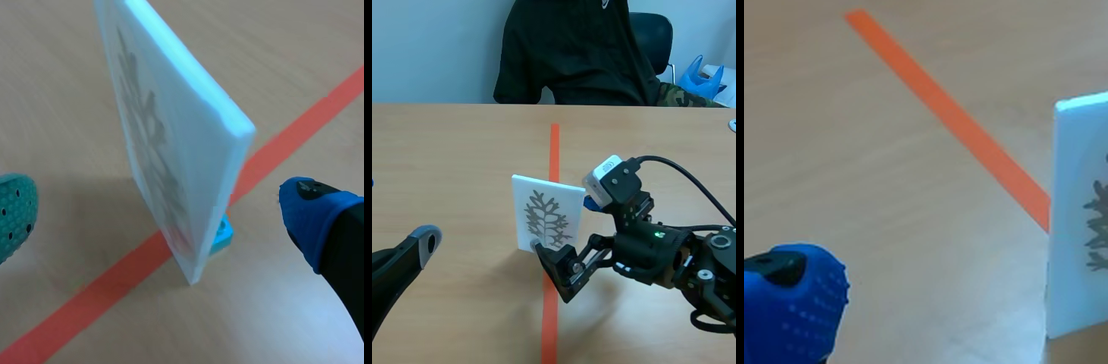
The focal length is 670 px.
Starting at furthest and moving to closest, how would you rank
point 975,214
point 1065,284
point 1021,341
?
point 975,214 → point 1021,341 → point 1065,284

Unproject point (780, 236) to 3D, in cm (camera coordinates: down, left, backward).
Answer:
(3.3, 8.3, -40.9)

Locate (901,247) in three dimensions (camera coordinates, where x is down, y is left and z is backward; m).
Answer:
(0.038, 0.013, -0.393)

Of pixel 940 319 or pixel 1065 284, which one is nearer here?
pixel 1065 284

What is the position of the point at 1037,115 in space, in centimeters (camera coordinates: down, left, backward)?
(-4.6, -7.7, -45.9)

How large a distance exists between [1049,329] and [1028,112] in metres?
0.180

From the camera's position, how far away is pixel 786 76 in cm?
51.8

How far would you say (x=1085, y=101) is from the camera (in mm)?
243

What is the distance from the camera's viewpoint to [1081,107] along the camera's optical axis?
242mm

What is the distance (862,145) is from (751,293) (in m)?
0.365

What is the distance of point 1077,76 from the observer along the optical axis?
484 mm

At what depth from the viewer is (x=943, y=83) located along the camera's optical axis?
0.493 metres

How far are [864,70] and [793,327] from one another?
1.391 ft

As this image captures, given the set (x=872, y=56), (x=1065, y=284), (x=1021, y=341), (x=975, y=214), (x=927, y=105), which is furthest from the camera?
(x=872, y=56)

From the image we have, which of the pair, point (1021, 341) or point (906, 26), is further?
point (906, 26)

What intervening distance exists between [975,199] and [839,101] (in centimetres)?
13.7

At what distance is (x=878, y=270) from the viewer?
0.383 metres

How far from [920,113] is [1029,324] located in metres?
0.186

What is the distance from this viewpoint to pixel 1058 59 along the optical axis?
49.9 centimetres

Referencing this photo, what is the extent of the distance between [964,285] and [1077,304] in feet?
0.228

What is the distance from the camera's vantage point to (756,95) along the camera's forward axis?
50.6cm

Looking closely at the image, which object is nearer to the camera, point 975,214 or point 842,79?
point 975,214

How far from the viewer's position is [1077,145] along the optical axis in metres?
0.255
